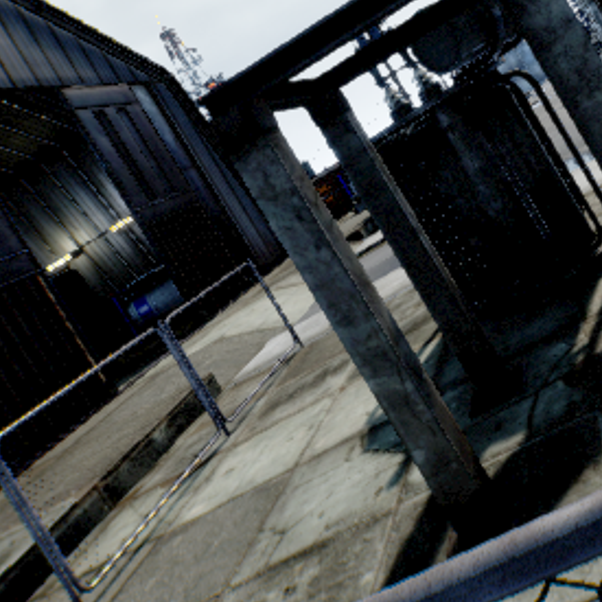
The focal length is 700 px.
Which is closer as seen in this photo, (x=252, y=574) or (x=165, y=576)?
(x=252, y=574)

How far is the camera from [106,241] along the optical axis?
3992 cm

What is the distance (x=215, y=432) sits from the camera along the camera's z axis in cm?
1339

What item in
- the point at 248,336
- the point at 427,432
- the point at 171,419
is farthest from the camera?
the point at 248,336

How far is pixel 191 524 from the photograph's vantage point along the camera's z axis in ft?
31.7

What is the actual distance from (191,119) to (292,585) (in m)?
31.1

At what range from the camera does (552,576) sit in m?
0.96

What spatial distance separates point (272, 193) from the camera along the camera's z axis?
4.84m

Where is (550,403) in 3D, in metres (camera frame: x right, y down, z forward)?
(2.24, 0.91, 6.30)

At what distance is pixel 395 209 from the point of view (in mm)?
6791

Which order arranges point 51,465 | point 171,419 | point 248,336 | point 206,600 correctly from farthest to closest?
point 248,336 → point 51,465 → point 171,419 → point 206,600

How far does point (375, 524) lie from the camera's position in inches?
256

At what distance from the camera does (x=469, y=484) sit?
200 inches

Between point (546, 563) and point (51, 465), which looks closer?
point (546, 563)

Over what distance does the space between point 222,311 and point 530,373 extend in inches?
901

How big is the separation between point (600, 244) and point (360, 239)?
20.6m

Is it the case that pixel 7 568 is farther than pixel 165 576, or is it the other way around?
pixel 7 568

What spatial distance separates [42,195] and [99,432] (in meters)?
24.6

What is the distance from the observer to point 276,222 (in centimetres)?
490

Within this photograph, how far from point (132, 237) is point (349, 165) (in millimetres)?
34036

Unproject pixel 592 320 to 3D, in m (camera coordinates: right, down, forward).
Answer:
(3.11, 0.23, 7.29)

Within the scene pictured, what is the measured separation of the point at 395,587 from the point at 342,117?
601 cm

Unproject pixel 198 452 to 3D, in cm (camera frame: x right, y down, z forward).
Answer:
(-157, 235, 1287)
